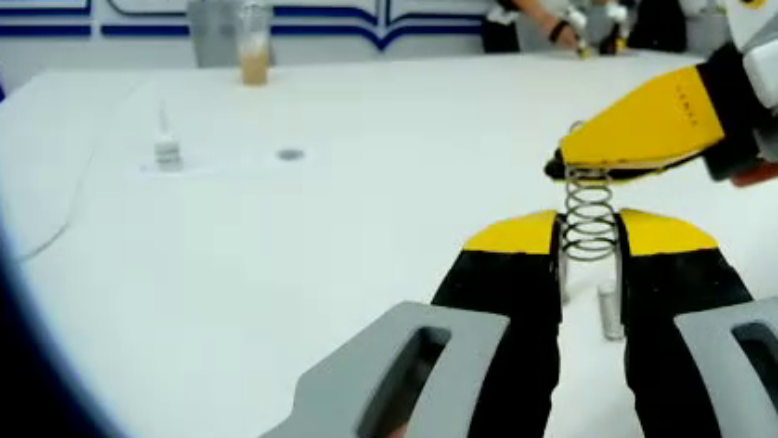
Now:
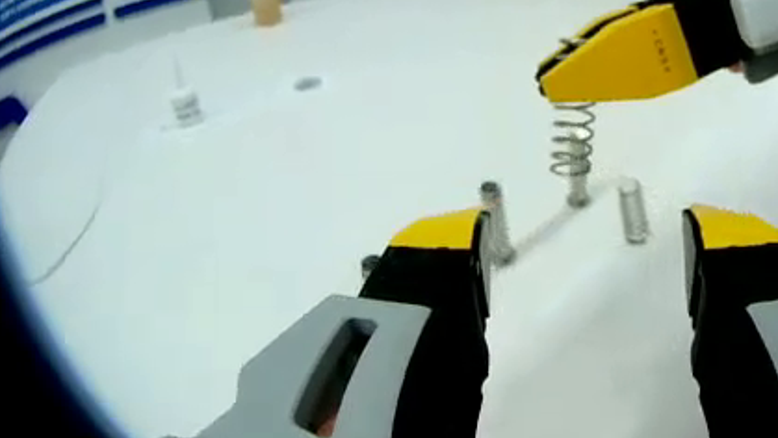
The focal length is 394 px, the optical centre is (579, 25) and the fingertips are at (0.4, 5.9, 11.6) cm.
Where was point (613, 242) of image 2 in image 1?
[593, 338]
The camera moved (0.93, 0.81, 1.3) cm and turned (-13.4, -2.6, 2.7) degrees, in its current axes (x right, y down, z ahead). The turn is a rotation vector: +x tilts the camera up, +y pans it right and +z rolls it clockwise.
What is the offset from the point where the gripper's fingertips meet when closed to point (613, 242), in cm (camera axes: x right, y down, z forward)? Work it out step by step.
Match in image 1: (593, 338)
Lens distortion: too large to triangulate
Estimated depth ≈ 21.9 cm
Right of the camera ≈ 2.2 cm
Down from the camera ≈ 13.5 cm
Offset = (right, down, depth) - fingertips = (2.2, 13.5, 21.9) - (0.4, 5.9, 11.6) = (1.8, 7.6, 10.3) cm
Between the fingers? no
